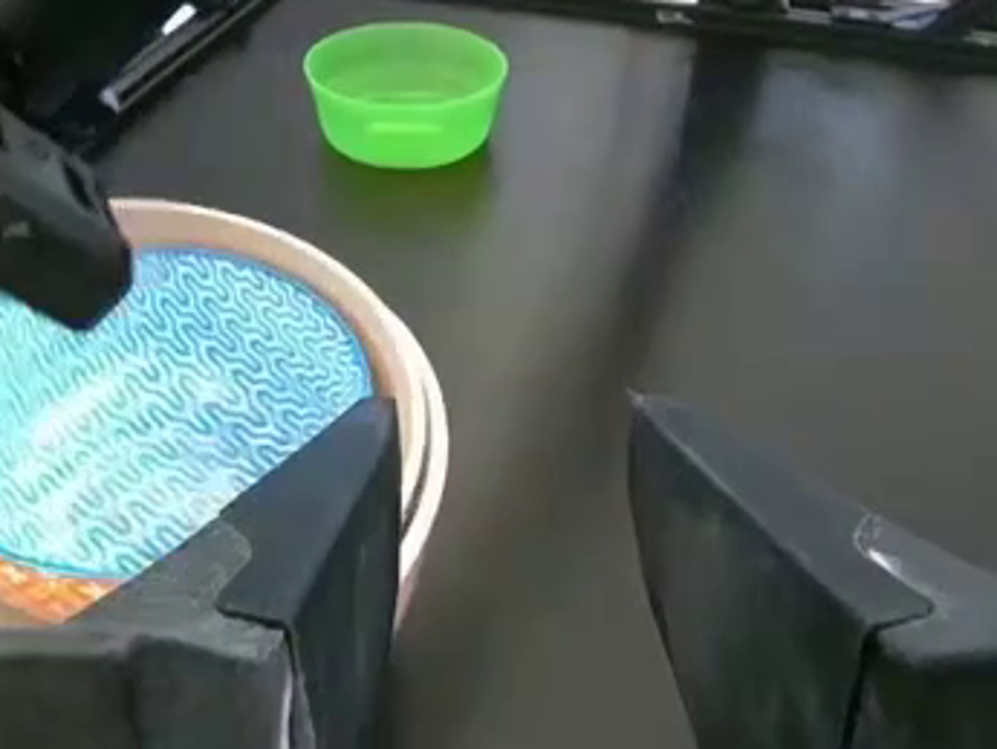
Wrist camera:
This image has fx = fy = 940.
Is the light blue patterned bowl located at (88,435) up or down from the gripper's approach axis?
Down.
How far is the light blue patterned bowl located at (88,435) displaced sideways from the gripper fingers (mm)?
Left 103mm.
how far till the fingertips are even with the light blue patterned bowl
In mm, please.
126mm.
